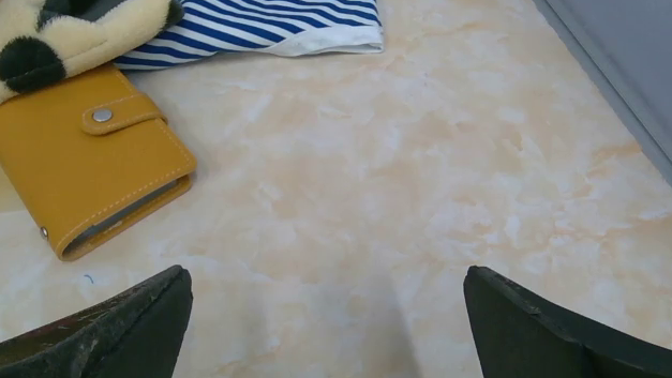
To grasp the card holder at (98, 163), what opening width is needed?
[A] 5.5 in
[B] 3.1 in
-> B
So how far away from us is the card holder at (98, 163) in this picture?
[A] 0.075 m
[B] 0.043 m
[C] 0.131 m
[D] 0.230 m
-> D
